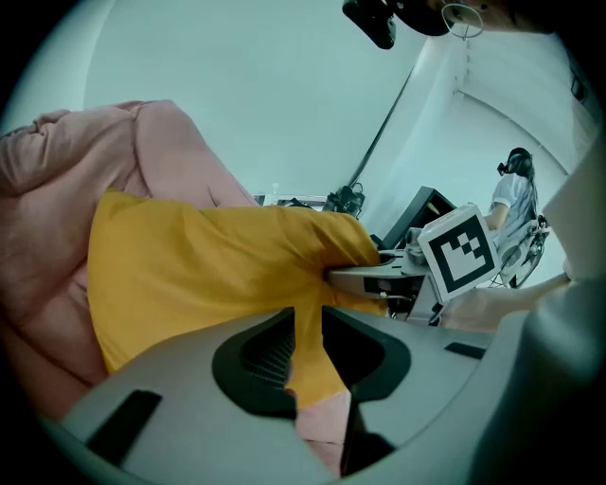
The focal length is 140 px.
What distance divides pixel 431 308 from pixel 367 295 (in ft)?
0.235

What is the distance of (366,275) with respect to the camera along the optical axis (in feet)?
0.507

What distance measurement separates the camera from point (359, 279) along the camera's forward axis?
0.528ft

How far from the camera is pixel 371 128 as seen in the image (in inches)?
34.31

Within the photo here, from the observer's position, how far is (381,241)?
1874mm

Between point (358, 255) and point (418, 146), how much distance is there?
1.628m

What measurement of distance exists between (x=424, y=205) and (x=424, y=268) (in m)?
1.469

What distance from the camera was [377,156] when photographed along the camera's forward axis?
1060 mm

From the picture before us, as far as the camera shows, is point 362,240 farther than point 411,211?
No

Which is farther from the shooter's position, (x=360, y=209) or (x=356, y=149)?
(x=360, y=209)

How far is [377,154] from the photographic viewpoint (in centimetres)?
105.6

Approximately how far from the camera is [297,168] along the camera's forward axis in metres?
0.782

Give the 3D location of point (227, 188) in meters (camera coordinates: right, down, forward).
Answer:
(-0.183, -0.127, 0.304)

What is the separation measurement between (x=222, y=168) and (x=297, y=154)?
0.532m

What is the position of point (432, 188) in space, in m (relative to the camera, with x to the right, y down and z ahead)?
(1.188, -0.490, 1.032)

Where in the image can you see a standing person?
(516, 190)

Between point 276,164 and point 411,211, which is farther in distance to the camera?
point 411,211

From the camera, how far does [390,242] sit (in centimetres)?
150.4
